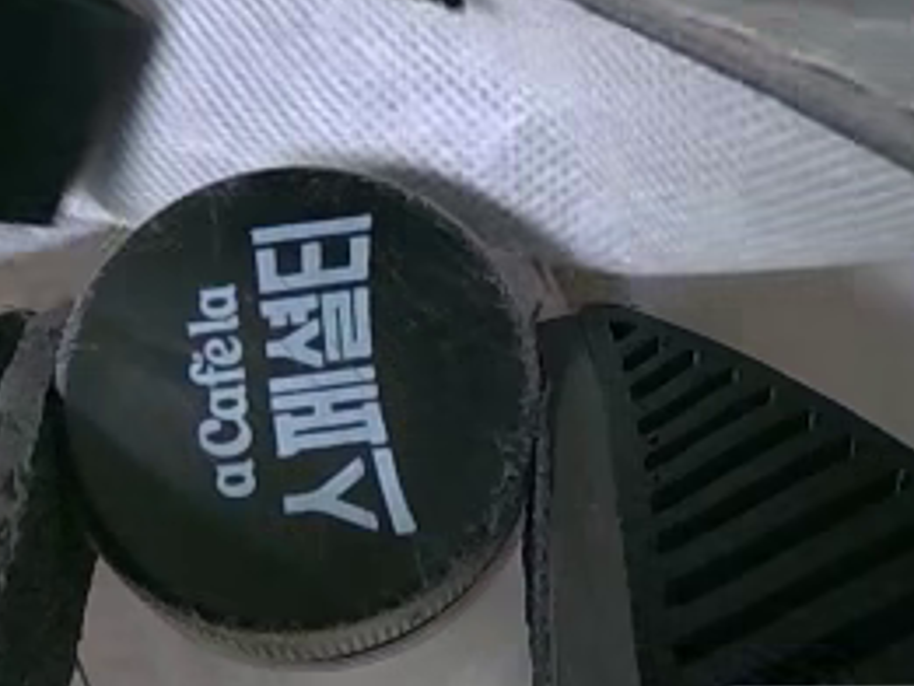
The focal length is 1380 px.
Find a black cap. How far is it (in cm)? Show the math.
Pixel: (302, 365)
Edges: (297, 169), (297, 659)
Size in the image = 659 − 169 = 490 px
Actual size ≈ 3.8 cm
Distance = focal length × actual size / size in the image = 1380 × 3.8 / 490 = 10.7 cm
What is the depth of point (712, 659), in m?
0.077
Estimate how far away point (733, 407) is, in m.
0.101
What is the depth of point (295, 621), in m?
0.102
